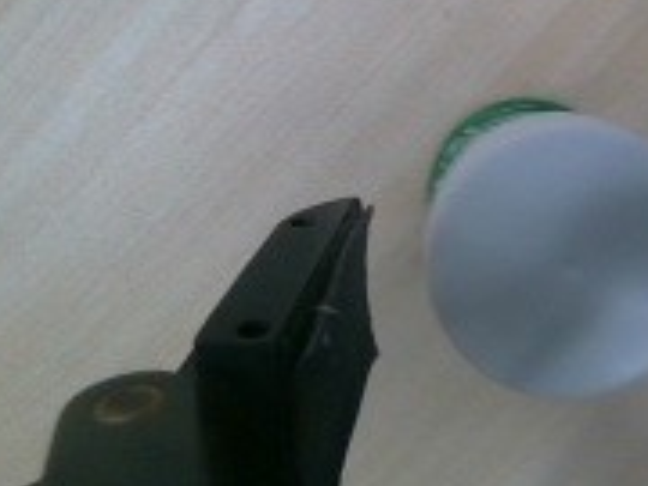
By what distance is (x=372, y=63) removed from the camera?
0.153m

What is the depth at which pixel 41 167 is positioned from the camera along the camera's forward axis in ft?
0.543

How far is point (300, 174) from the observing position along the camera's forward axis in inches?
6.33

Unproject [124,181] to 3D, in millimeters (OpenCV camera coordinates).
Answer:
(-38, -12, 165)

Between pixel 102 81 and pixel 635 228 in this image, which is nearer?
pixel 635 228

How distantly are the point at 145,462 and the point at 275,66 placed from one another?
0.342 ft

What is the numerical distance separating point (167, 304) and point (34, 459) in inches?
1.79

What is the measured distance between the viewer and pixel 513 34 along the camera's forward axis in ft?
0.489

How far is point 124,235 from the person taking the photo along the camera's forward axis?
0.550 feet

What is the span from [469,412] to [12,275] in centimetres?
9.8

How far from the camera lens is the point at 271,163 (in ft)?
0.527

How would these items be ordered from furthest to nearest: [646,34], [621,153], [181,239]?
1. [181,239]
2. [646,34]
3. [621,153]

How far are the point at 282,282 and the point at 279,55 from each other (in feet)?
0.267

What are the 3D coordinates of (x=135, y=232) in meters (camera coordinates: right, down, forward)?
(-0.037, -0.002, 0.167)

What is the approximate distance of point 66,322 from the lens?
174mm

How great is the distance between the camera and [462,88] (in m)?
0.153

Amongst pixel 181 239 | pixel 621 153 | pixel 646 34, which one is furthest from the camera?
pixel 181 239

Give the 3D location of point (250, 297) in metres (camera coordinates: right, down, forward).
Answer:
(-0.007, 0.005, 0.082)

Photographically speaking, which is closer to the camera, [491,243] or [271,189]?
[491,243]

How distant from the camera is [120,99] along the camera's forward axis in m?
0.161

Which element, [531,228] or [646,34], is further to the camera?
[646,34]

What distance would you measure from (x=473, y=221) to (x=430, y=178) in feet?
0.174

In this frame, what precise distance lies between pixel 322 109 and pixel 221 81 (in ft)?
0.066
